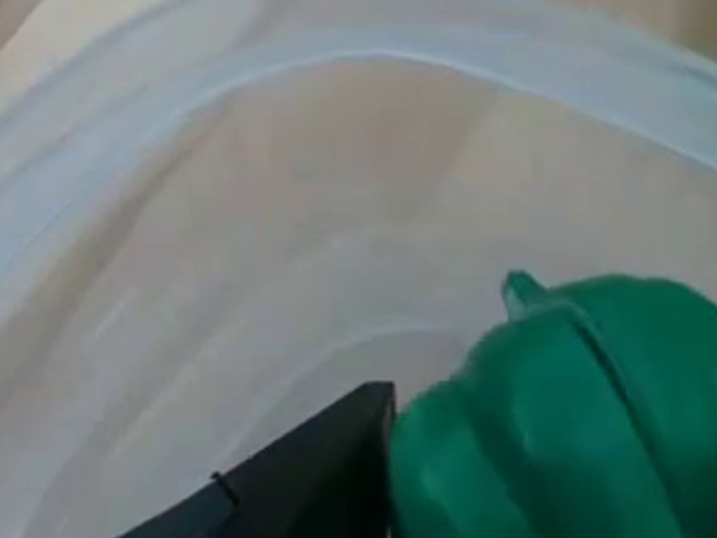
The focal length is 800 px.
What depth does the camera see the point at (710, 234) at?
Maybe 151 mm.
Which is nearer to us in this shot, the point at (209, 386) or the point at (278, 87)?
The point at (209, 386) is closer.
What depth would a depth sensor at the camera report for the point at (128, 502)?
Somewhere near 147 mm.
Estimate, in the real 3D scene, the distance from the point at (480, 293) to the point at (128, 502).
Estimated: 73 mm.
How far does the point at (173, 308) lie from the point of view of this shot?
The depth is 158 mm.
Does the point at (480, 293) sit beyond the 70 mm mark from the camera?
Yes
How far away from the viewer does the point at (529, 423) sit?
About 89 mm from the camera.
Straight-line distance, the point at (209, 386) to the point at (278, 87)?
They're about 66 mm apart.
